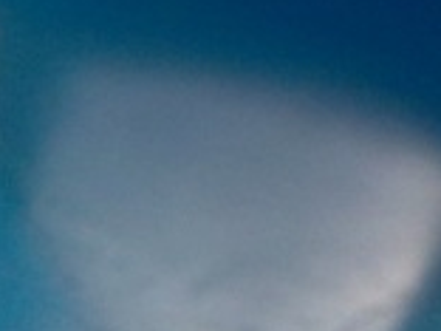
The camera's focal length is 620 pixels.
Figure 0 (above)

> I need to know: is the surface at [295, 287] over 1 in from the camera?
yes
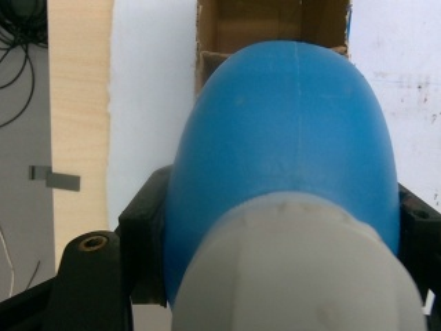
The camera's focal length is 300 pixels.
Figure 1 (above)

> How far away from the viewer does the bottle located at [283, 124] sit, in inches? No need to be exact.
3 in
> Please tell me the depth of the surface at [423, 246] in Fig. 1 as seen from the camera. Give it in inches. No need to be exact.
3 in
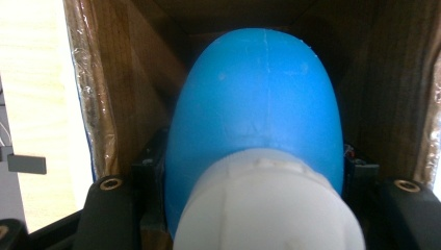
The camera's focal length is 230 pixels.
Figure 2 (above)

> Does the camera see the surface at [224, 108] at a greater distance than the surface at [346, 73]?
no
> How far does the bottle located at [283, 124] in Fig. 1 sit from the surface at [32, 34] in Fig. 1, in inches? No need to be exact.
47 in
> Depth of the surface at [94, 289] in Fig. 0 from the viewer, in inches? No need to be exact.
3 in
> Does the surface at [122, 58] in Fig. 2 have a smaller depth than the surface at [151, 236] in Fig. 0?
no
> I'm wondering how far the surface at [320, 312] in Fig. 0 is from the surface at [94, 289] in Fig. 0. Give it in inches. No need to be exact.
1 in
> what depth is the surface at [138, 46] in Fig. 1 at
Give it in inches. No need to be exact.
14 in
